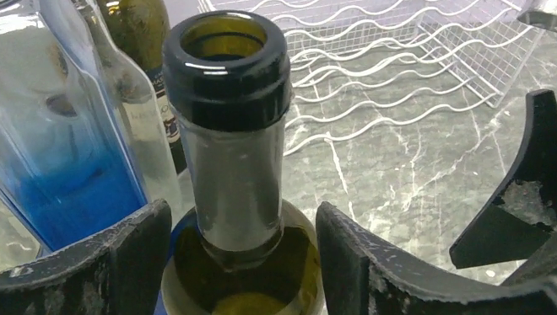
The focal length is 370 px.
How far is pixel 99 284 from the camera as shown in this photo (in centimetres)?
7.9

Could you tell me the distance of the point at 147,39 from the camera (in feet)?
0.995

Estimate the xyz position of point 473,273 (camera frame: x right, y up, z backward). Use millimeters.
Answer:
(187, -112, -357)

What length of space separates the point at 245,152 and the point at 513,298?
0.061 meters

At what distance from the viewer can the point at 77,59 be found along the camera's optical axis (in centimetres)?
13.3

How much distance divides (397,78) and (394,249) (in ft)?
1.685

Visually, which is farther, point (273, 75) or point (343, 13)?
point (343, 13)

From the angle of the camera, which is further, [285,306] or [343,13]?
[343,13]

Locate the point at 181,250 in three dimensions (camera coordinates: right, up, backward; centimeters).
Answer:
(-3.7, -3.5, -13.6)

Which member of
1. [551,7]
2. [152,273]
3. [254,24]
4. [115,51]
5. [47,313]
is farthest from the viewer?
[115,51]

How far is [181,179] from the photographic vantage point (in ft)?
1.368

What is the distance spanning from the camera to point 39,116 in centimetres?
13.8

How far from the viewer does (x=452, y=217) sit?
0.401 meters

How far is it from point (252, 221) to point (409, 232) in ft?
1.039

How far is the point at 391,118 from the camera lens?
506mm

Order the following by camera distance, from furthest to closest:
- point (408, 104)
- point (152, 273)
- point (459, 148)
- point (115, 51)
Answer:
point (408, 104), point (459, 148), point (115, 51), point (152, 273)

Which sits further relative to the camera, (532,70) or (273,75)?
(532,70)

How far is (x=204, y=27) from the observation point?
0.087 meters

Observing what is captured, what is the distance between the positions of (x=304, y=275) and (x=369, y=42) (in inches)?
21.89

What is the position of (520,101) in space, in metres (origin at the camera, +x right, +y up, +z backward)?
(0.349, 0.081, -0.544)

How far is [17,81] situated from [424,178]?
16.18 inches

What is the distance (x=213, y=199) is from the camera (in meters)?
0.102

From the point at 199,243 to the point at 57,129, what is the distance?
77 millimetres
